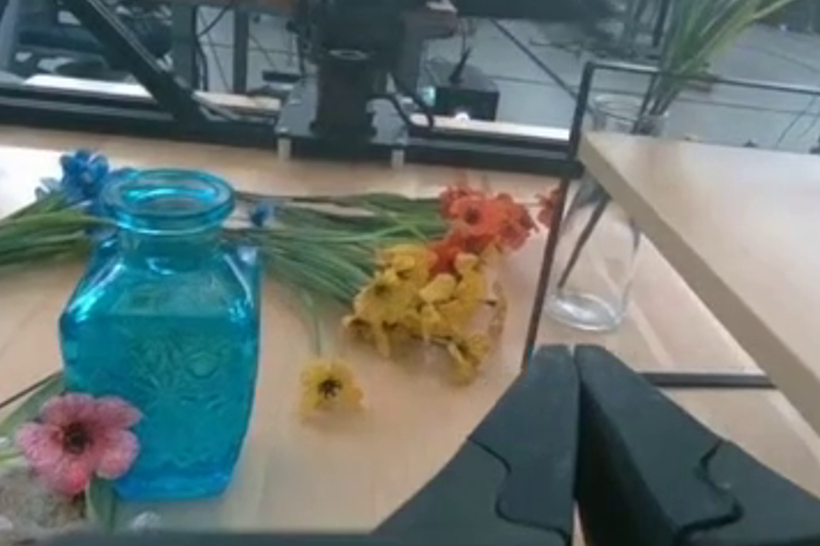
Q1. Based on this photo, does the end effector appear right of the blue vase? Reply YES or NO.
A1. YES.

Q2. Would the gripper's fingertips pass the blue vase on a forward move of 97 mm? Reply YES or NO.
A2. NO.

